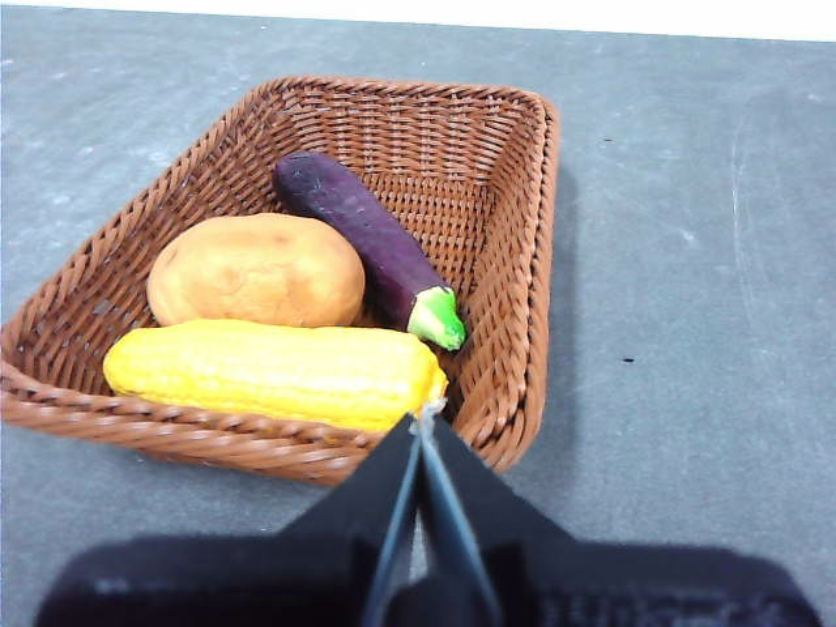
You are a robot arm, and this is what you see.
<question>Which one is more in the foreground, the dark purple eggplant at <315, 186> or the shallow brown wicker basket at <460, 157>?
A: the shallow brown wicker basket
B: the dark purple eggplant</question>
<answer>B</answer>
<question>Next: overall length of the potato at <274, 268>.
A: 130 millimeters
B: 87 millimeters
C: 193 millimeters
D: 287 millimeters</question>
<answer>B</answer>
